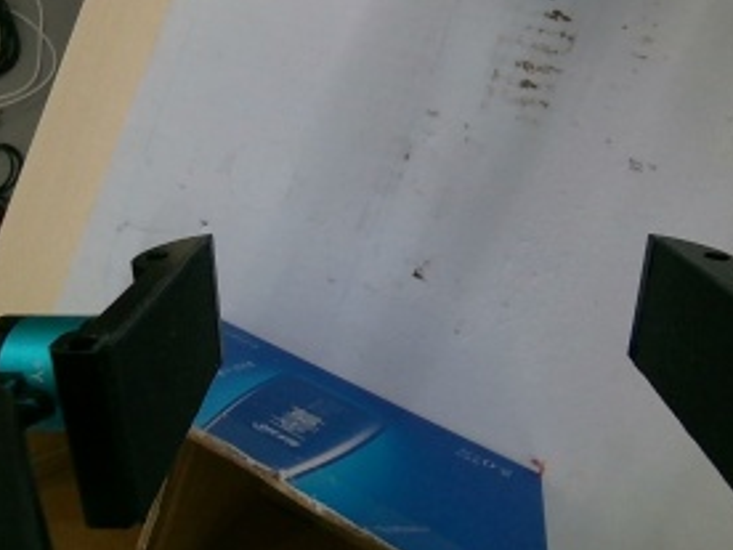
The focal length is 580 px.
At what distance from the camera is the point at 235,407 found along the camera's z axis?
0.259 m

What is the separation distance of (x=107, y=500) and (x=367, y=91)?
336 mm

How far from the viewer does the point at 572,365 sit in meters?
0.340

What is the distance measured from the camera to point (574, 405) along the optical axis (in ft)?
1.113

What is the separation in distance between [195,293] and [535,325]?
28.3 cm

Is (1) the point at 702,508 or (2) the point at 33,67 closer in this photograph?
(1) the point at 702,508

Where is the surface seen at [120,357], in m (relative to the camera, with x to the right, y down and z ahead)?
(-0.031, 0.010, 0.073)

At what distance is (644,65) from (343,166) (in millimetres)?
192

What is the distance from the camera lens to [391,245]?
0.369 meters

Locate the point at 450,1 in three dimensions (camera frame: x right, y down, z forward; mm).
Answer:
(54, -176, 362)

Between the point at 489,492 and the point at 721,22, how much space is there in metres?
0.294

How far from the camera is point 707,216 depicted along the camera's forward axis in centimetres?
32.3

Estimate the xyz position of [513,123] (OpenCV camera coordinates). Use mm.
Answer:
(91, -94, 351)

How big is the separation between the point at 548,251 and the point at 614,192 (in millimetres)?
51

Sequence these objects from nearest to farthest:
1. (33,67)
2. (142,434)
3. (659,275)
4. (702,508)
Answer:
(142,434) → (659,275) → (702,508) → (33,67)

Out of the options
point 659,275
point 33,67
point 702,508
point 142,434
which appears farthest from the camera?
point 33,67

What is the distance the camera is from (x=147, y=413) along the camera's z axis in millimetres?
80

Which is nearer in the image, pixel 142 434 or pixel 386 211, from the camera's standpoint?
pixel 142 434

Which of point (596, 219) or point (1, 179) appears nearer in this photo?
point (596, 219)

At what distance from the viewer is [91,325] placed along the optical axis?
7.6 centimetres

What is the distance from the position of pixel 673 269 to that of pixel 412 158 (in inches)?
11.09

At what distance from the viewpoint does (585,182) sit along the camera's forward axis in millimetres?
340

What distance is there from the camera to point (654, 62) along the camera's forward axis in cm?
33.1
